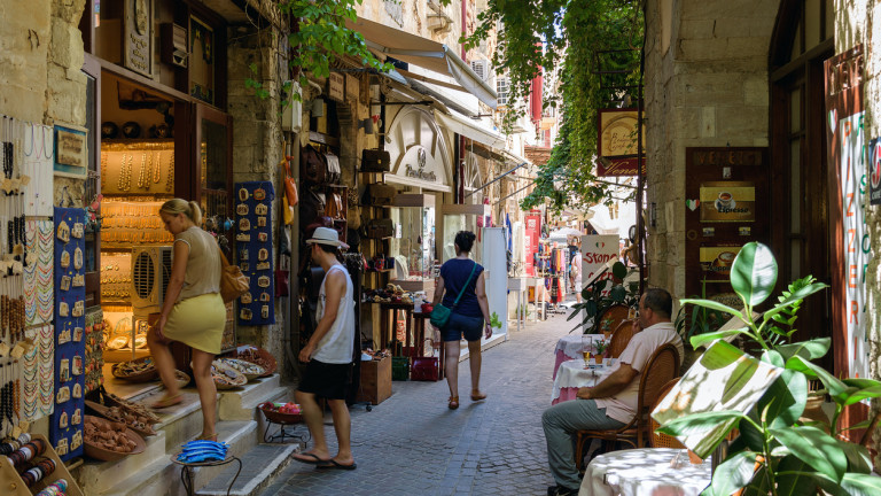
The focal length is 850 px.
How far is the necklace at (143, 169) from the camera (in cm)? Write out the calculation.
Edge pixels: (143, 152), (144, 189)
Actual size ~ 36.2 cm
Size in the image = sqrt((144 - 143)**2 + (189 - 152)**2) = 37 px
Depth = focal length * actual size / size in the image = 850 * 36.2 / 37 = 831.6 cm
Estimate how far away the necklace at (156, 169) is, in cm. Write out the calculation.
Edge pixels: (156, 150), (156, 183)
Actual size ~ 32.5 cm
Size in the image = 183 - 150 = 33 px
Depth = focal length * actual size / size in the image = 850 * 32.5 / 33 = 837.1 cm
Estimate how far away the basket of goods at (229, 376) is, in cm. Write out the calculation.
Edge pixels: (211, 364), (246, 384)
Actual size ~ 34.3 cm
Size in the image = sqrt((246 - 211)**2 + (384 - 364)**2) = 40 px
Depth = focal length * actual size / size in the image = 850 * 34.3 / 40 = 728.9 cm
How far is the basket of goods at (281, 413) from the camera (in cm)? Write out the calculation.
Edge pixels: (260, 410), (301, 411)
Actual size ~ 33.4 cm
Size in the image = sqrt((301 - 260)**2 + (411 - 410)**2) = 41 px
Depth = focal length * actual size / size in the image = 850 * 33.4 / 41 = 692.4 cm
